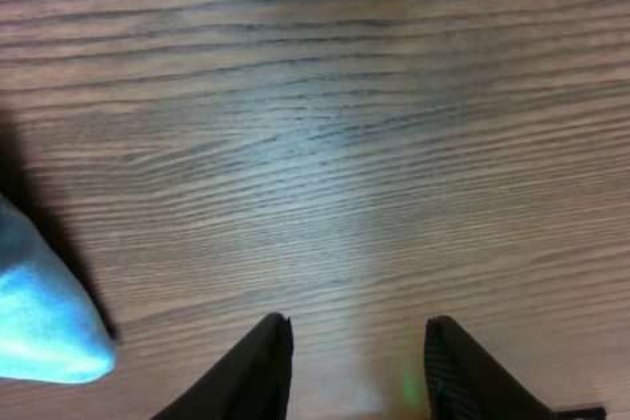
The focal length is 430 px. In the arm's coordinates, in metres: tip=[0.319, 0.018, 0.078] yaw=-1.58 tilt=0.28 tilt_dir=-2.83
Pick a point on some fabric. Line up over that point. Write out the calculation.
Fabric: pixel (20, 331)
Spot straight below the gripper: (337, 127)
Gap right in the picture ≈ -0.141 m
Gap up in the picture ≈ -0.084 m
Picture right, in the arm's axes = (cos(yaw), sin(yaw)) = (cos(-1.58), sin(-1.58)) = (-0.009, -1.000)
Picture up, in the arm's axes = (-sin(yaw), cos(yaw)) = (1.000, -0.009)
Move = gap right * picture right + gap up * picture up = -0.141 * (-0.009, -1.000) + (-0.084) * (1.000, -0.009) = (-0.083, 0.142) m
Goal = tip + move = (0.319, 0.018) + (-0.083, 0.142) = (0.236, 0.160) m
Length of the move = sqrt((-0.083)^2 + 0.142^2) = 0.164 m
Already lined up (within 0.02 m)? 0.164 >= 0.02, so no
